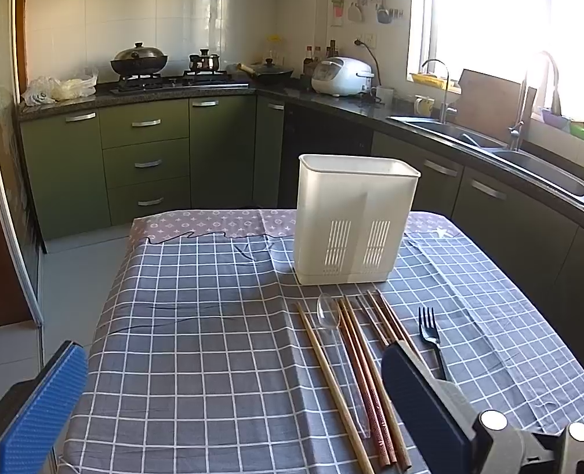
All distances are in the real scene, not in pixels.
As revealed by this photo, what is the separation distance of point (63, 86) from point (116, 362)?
1.761 metres

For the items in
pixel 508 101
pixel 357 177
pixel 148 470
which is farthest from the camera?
pixel 508 101

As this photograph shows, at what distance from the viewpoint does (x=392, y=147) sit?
1.214m

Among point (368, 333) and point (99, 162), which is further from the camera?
point (99, 162)

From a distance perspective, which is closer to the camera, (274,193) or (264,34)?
(274,193)

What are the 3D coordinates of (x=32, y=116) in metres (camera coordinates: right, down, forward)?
(-1.173, -0.583, 1.264)

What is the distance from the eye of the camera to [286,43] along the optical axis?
87.60 inches

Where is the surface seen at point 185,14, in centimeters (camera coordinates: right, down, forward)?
(-62.5, -144.3, 190.0)

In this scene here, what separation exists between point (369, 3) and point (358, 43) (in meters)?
0.267

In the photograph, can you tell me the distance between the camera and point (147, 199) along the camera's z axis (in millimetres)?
1819

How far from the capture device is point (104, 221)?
5.681 ft

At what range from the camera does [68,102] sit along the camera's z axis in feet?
4.632

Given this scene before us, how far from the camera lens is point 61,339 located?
1.141 m

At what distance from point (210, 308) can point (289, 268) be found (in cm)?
13.5

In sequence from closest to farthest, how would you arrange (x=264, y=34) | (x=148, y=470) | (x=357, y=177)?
(x=148, y=470), (x=357, y=177), (x=264, y=34)

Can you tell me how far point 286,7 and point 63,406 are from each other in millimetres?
2646

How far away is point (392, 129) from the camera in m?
1.194

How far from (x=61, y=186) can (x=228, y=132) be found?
946 mm

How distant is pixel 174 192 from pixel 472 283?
1.705m

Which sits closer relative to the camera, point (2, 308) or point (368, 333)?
point (368, 333)

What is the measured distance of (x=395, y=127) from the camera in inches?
46.36

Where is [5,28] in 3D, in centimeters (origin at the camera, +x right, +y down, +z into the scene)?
(-124.6, -99.0, 101.8)

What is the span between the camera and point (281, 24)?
222.0 centimetres
